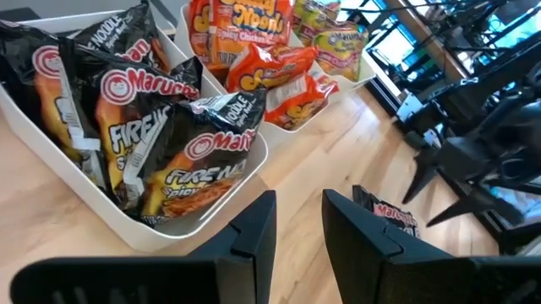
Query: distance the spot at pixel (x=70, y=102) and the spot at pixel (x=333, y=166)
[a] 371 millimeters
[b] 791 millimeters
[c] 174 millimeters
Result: a
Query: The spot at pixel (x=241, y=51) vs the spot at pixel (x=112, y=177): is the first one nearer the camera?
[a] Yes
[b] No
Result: b
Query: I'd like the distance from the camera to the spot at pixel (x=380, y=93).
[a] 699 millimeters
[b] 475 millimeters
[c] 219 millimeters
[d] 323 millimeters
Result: a
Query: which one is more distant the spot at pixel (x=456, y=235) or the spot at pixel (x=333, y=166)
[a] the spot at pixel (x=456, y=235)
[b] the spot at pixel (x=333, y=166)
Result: a
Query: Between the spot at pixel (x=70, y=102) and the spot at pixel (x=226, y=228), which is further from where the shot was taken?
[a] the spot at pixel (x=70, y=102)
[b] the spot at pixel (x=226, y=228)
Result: a
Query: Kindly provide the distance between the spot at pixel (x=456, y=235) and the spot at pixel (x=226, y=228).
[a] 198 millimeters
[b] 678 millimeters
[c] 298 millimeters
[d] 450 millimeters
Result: b
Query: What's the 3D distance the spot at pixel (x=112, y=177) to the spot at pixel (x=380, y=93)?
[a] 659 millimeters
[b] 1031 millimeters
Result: a
